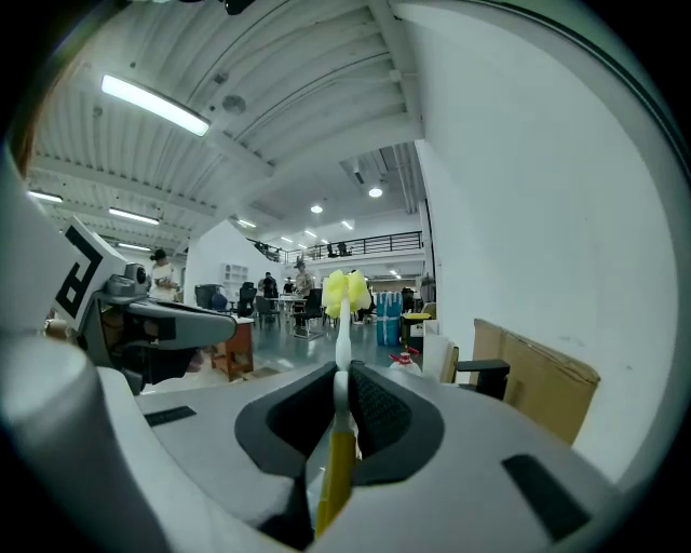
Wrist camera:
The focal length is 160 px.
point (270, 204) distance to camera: 602.0 cm.
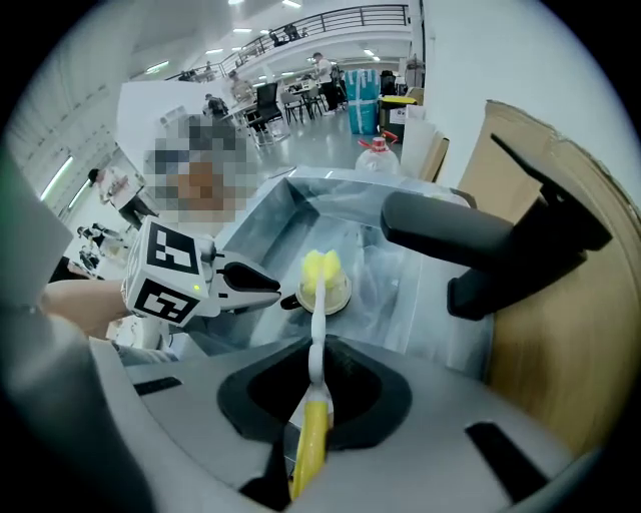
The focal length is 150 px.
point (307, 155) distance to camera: 184.7 cm.
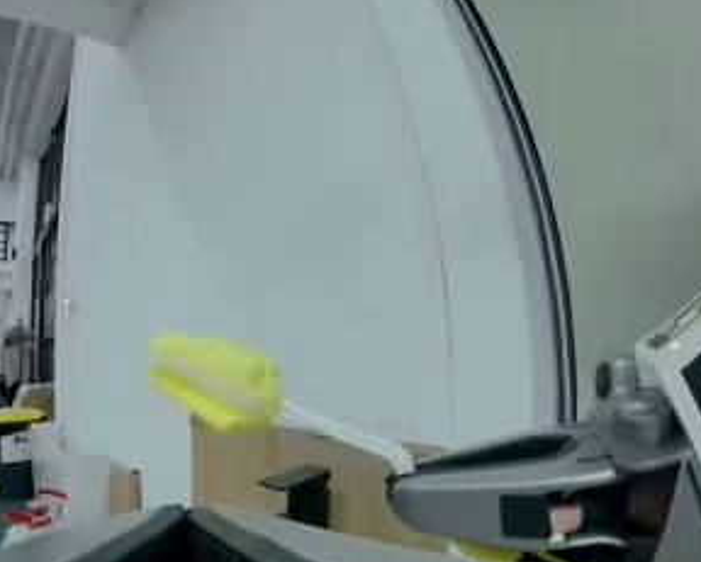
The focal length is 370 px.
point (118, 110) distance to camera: 149.1 cm.
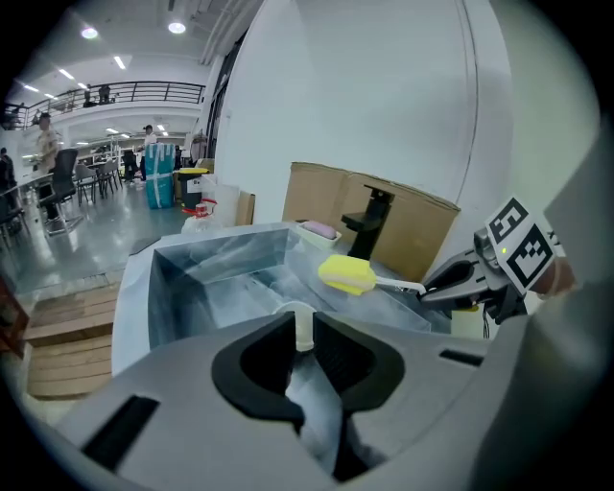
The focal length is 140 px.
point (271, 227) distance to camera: 40.2 cm.
